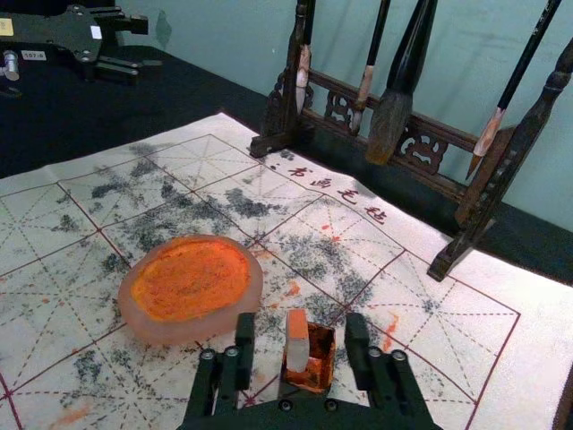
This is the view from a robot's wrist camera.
Is the round dish more than 20 cm in width? Write 1 for yes and 0 for no.
0
Depth to the grid-printed mat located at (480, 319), please.
roughly 27.0 cm
Which lies at the greater depth: the small orange-ended block or the small open box?
the small open box
